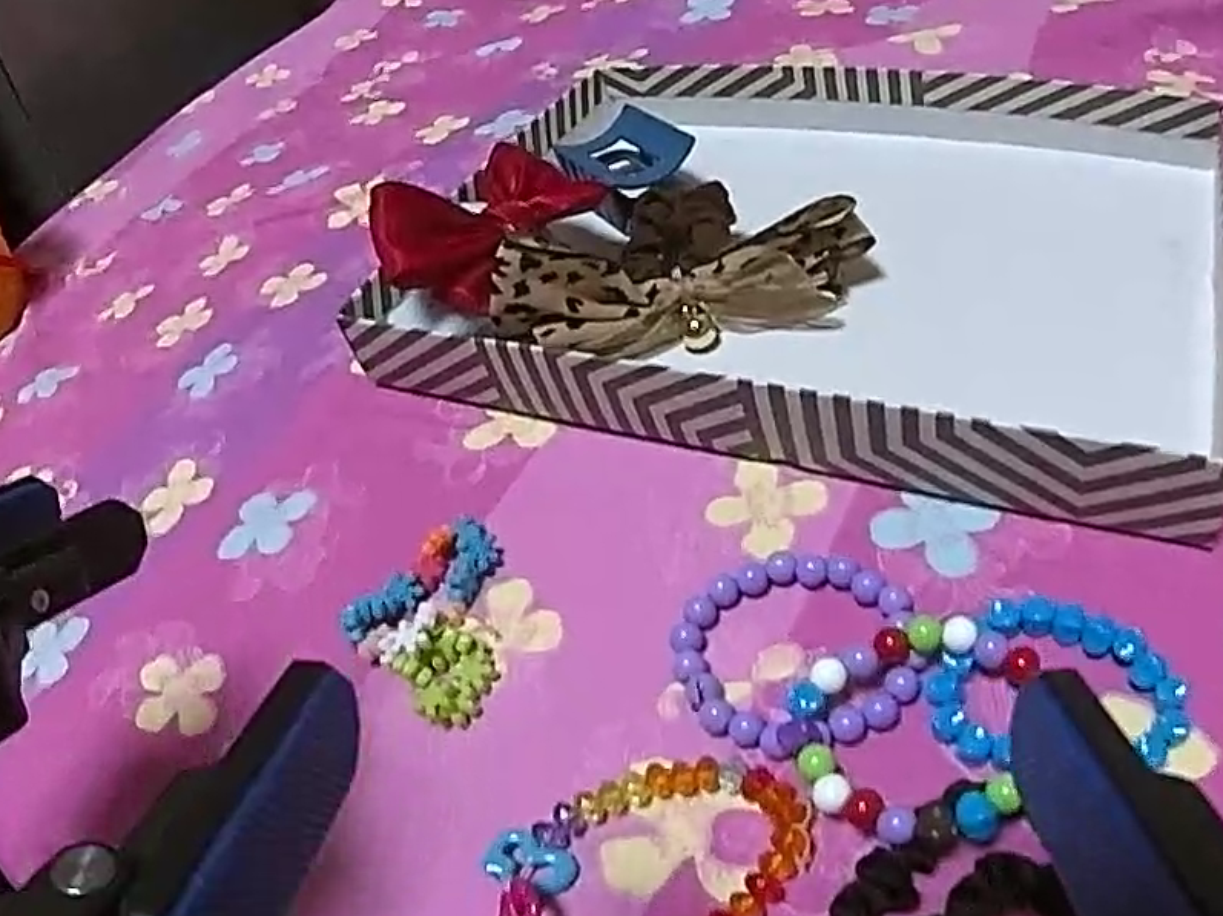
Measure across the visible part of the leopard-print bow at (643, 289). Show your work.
True size: about 13.4 cm
Edges: (492, 308), (845, 264)
Apparent size = sqrt((845 - 492)^2 + (308 - 264)^2) = 356 px
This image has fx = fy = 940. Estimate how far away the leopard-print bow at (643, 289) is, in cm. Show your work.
Depth = focal length * true size / apparent size = 940 * 13.4 / 356 = 35.4 cm
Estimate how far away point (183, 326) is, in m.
0.477
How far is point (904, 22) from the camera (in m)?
0.563
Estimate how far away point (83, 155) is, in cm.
116.2
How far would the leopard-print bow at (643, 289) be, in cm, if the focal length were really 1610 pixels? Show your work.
Depth = focal length * true size / apparent size = 1610 * 13.4 / 356 = 60.6 cm
